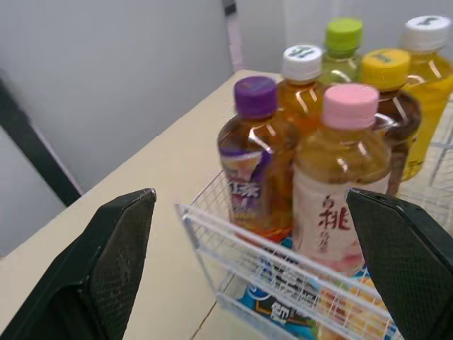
Prompt: Which half, bottom or top, does the yellow cap at (384, 66) occupy after the frame is given a three-quarter turn clockwise?
Response: top

Prompt: Sliding the camera sideways to get the pink cap at (350, 108) out of the shot quickest, which way should it move, left or right?
Response: left

Prompt: Sorting items by how far they are from the camera, farthest first, does the lime cap at (343, 33) come after the pink cap at (350, 108)?
Response: no

Prompt: After trading the spots of the pink cap at (350, 108) and the purple cap at (255, 92), which way would the pink cap at (350, 108) have moved in the picture, left or right?
Response: left

